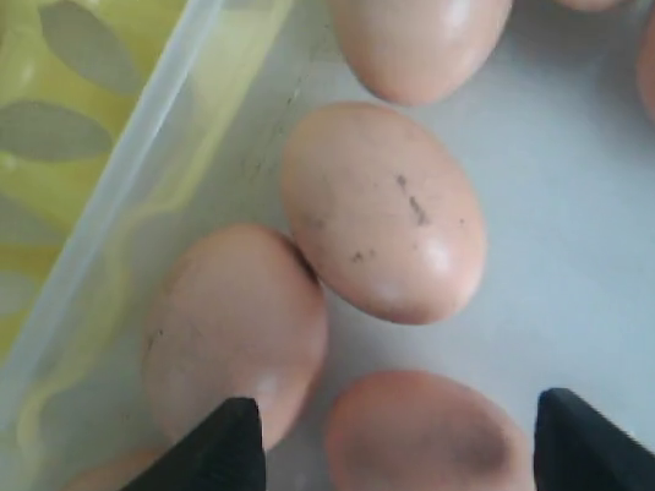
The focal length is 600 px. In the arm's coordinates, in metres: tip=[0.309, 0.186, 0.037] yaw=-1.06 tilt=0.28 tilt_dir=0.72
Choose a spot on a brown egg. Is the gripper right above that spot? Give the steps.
Brown egg: at (382, 207)
Where the gripper would land: (399, 419)
Offset right in the image ~ -0.005 m
Offset up in the image ~ 0.046 m
Image right, in the arm's axes = (cos(yaw), sin(yaw)) = (cos(-1.06), sin(-1.06)) = (0.489, -0.872)
Image up, in the arm's axes = (-sin(yaw), cos(yaw)) = (0.872, 0.489)
Move = offset right * image right + offset up * image up = -0.005 * (0.489, -0.872) + 0.046 * (0.872, 0.489) = (0.038, 0.027) m
Target = tip + move = (0.309, 0.186) + (0.038, 0.027) = (0.347, 0.213) m
Length of the move = sqrt(0.038**2 + 0.027**2) = 0.047 m
Lined up (within 0.02 m)? 0.047 >= 0.02, so no
